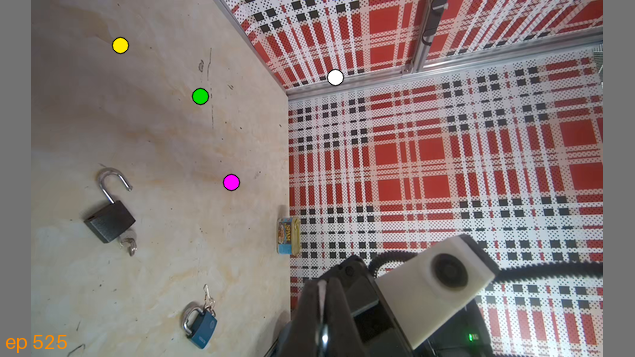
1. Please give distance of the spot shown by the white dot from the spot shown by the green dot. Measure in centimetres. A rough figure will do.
50 cm
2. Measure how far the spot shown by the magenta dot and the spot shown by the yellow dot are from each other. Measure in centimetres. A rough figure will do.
Around 24 cm.
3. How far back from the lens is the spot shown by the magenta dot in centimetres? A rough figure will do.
Maybe 41 cm.
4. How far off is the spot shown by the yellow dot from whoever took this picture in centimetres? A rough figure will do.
The camera is 24 cm from the spot shown by the yellow dot.
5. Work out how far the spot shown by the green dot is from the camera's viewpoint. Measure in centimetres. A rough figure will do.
Close to 35 cm.
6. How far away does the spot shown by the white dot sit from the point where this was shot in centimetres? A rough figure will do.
Its depth is about 72 cm.
